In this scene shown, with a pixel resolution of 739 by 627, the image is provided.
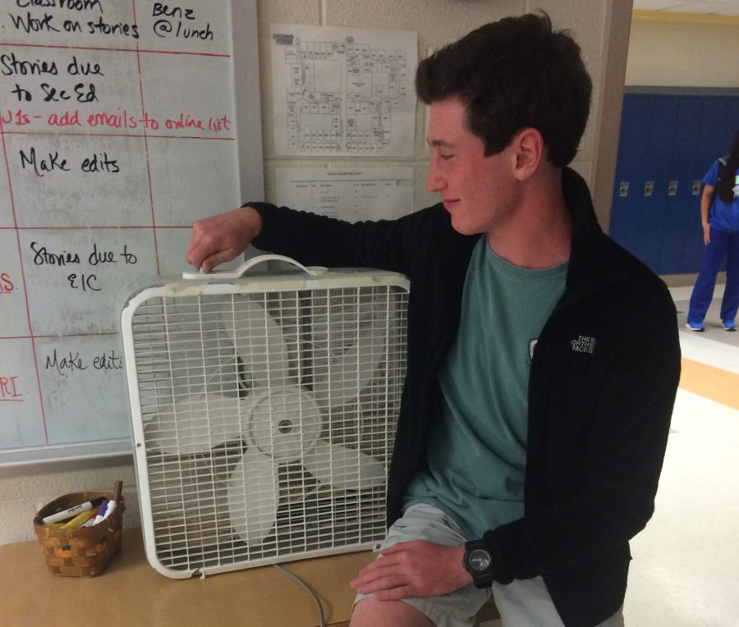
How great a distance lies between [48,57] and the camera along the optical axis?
1013 millimetres

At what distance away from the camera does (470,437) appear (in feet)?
3.38

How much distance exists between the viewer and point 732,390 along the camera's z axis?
10.5 feet

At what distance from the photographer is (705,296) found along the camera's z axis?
4.29 metres

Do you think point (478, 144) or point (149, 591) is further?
point (149, 591)

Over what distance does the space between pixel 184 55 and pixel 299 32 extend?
0.75 feet

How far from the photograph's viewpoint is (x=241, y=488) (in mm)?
1056

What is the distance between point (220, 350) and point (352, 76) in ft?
2.02

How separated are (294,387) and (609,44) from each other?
3.44 feet

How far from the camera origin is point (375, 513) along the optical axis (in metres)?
1.16

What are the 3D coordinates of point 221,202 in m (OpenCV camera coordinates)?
(-0.30, -0.23, 1.15)

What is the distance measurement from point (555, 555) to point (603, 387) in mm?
274

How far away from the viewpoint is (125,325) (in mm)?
932

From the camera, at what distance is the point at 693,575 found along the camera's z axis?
70.3 inches

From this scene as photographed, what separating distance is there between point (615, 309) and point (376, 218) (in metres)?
0.56

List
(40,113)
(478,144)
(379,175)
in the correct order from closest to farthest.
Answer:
(478,144)
(40,113)
(379,175)

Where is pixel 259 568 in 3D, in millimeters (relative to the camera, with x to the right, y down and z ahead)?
(-218, 507, 1120)

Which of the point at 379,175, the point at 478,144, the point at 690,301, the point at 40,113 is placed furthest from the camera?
the point at 690,301

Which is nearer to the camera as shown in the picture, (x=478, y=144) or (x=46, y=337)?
(x=478, y=144)

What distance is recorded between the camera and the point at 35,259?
1.09 metres

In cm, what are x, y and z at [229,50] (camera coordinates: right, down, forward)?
(-27, -51, 108)

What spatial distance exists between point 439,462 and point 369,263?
1.36ft

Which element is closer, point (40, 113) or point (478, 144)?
point (478, 144)
